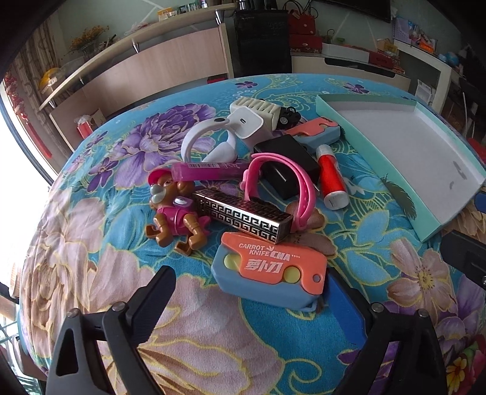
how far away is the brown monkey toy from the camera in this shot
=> The depth is 130 mm.
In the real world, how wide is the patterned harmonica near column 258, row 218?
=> About 21 mm, judging by the image.
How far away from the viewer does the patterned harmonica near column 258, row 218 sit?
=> Maybe 116 mm.
